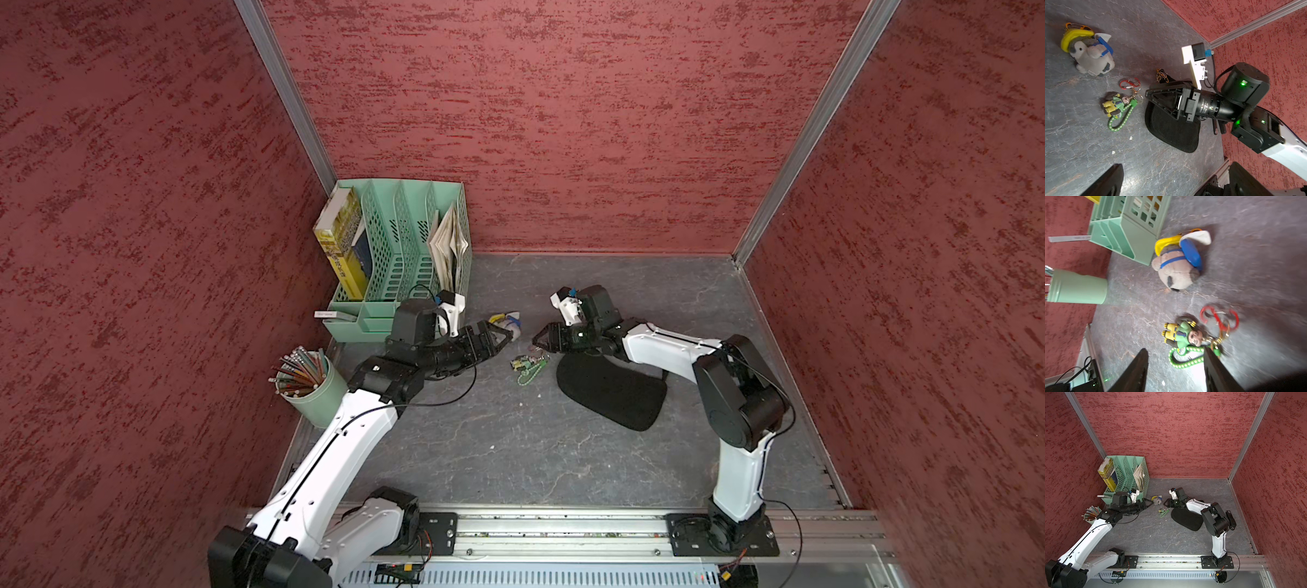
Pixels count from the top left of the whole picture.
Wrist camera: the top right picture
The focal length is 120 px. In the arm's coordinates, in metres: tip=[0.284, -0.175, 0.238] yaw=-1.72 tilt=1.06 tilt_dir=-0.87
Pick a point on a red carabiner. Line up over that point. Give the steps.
Red carabiner: pixel (1129, 85)
Going straight down, the gripper lands at: (1089, 147)
Error right in the image: about 0.069 m
Error up in the image: about 0.143 m
Image right, in the arm's axes = (cos(yaw), sin(yaw)) = (cos(-1.72), sin(-1.72)) = (-0.149, -0.989)
Image up, in the arm's axes = (-sin(yaw), cos(yaw)) = (0.989, -0.149)
Move = error right * image right + error up * image up = 0.069 * (-0.149, -0.989) + 0.143 * (0.989, -0.149) = (0.131, -0.090) m
New position = tip + move = (0.284, -0.175) + (0.131, -0.090) = (0.415, -0.265) m
Length of the move = sqrt(0.131^2 + (-0.090)^2) = 0.159 m
Lined up before the move (within 0.02 m)? 0.159 >= 0.02, so no
